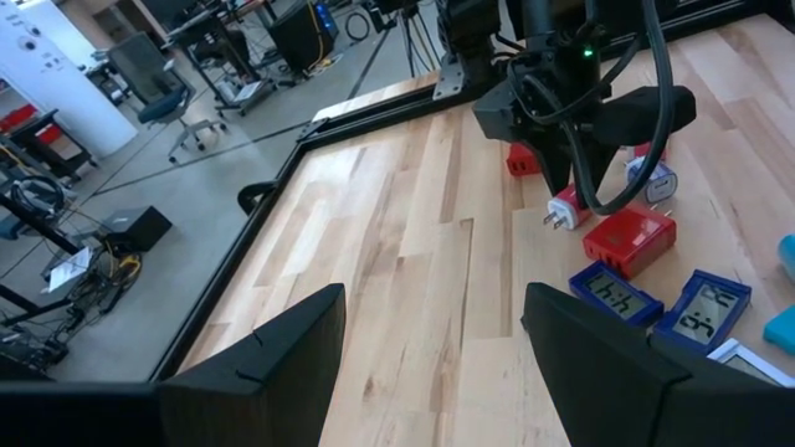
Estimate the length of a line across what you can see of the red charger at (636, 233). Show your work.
Physical span ~ 5.9 cm
Edge pixels: (604, 261), (659, 214)
Apparent span = sqrt((659 - 604)**2 + (261 - 214)**2) = 72 px
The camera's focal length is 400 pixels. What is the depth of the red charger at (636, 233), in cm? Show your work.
Depth = focal length * physical span / apparent span = 400 * 5.9 / 72 = 32.8 cm
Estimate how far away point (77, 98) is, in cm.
489.8
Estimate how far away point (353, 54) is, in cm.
451.5
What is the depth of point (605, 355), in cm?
7.2
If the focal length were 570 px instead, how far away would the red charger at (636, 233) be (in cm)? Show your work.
Depth = focal length * physical span / apparent span = 570 * 5.9 / 72 = 46.7 cm
